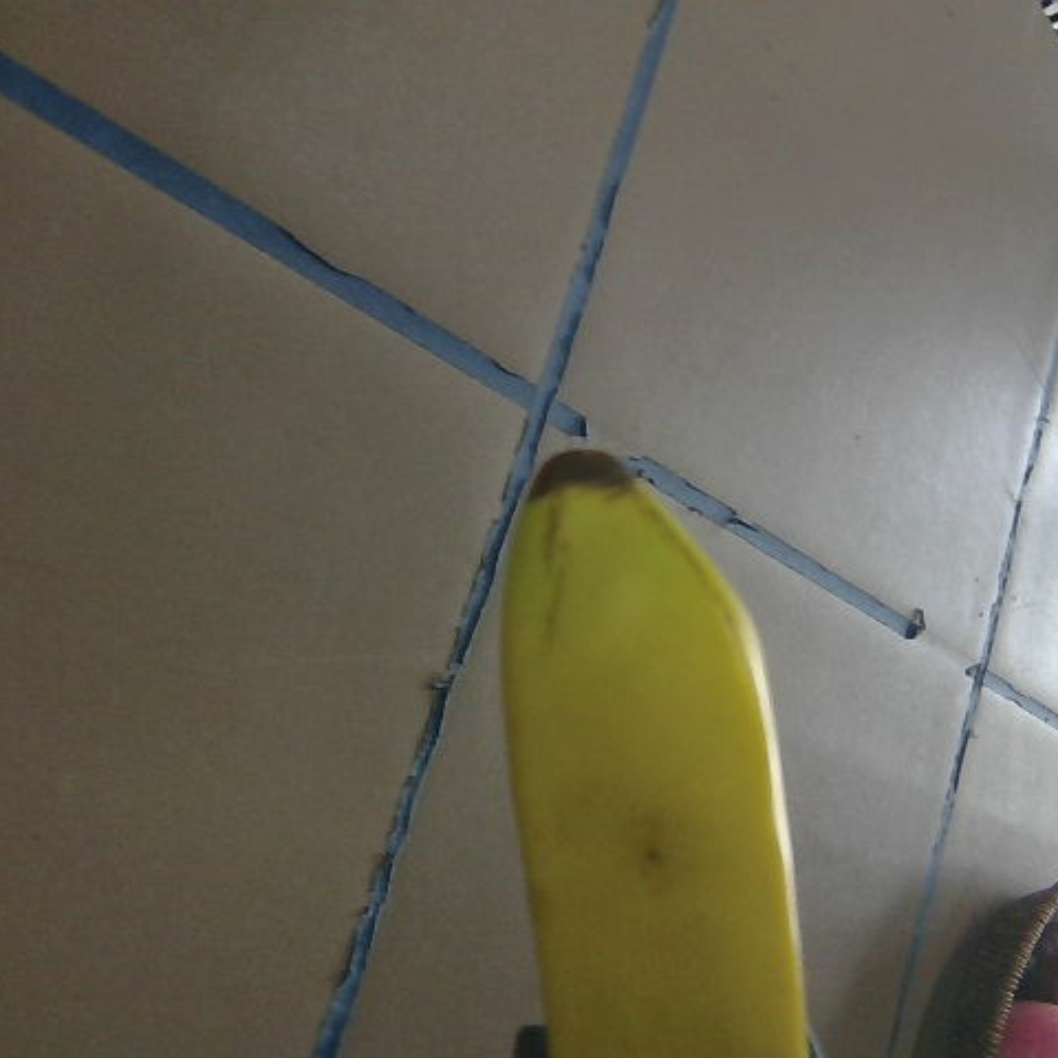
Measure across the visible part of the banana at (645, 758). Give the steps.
Real size ≈ 3.1 cm
Edges: (511, 776), (773, 742)
Size in the image = √((773 - 511)² + (776 - 742)²) = 264 px
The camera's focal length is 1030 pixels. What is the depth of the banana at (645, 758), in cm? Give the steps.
Depth = focal length · real size / size in the image = 1030 · 3.1 / 264 = 12.1 cm
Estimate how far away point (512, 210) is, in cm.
36.9
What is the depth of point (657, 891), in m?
0.115
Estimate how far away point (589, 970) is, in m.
0.117
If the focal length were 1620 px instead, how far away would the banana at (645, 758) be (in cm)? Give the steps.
Depth = focal length · real size / size in the image = 1620 · 3.1 / 264 = 19.0 cm
